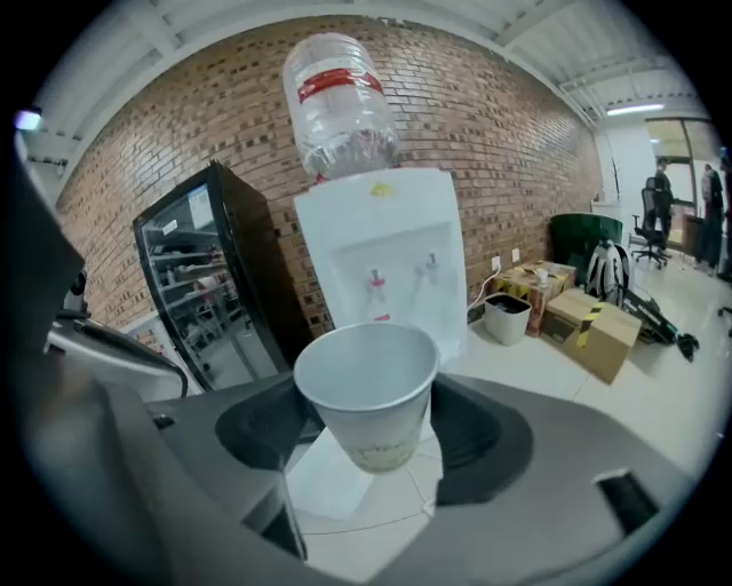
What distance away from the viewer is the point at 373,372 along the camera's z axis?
10.6cm

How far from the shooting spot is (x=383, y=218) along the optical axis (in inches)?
10.57

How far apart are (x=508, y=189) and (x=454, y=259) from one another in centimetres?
119.7

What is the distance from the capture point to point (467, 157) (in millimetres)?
800

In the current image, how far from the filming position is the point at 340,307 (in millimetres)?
299

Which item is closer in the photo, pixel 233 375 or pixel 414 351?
pixel 414 351

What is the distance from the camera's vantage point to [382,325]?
0.339 ft

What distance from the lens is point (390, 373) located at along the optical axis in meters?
0.10

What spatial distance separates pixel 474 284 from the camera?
3.408 feet

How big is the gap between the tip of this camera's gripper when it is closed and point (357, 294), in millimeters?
209

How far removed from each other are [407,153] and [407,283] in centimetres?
81.7

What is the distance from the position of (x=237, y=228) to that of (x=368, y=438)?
51.3 centimetres

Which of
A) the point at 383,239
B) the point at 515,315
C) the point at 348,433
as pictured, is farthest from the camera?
the point at 515,315

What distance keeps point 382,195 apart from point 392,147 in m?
0.17

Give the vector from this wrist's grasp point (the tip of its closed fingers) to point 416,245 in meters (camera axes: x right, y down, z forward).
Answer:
(0.094, -0.134, 0.190)

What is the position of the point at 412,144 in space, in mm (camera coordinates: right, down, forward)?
(232, -764, 729)

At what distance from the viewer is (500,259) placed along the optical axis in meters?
1.04

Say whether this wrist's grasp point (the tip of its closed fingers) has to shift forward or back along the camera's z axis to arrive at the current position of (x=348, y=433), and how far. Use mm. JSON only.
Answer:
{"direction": "back", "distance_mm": 42}

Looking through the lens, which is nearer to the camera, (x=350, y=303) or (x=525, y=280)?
(x=350, y=303)

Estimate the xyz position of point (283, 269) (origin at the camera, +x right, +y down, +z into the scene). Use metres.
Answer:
(-0.373, -0.093, 0.710)

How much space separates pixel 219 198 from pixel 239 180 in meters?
0.16

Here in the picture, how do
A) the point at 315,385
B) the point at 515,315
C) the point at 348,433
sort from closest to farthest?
the point at 348,433 → the point at 315,385 → the point at 515,315

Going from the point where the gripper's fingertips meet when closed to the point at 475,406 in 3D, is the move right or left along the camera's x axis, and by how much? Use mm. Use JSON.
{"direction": "right", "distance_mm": 47}

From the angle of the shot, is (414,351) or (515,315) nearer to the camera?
(414,351)

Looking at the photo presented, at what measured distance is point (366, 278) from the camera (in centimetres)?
29.8

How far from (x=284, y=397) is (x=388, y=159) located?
16.90 inches

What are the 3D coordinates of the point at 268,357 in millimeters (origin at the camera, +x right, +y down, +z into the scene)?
(-295, 198, 450)
